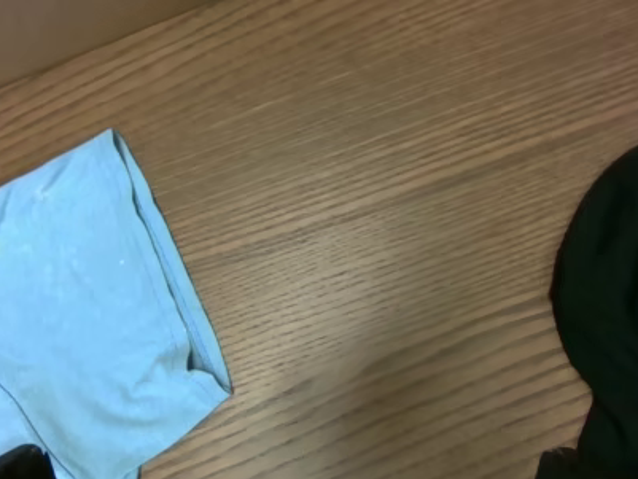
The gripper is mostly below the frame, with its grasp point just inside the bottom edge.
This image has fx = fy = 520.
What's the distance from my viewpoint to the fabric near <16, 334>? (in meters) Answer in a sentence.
Its depth is about 0.329m.
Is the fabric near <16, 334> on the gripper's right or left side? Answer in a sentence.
Pretty sure it's left.
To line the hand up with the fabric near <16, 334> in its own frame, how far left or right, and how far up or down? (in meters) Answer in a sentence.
Move 0.178m to the left and 0.095m down.
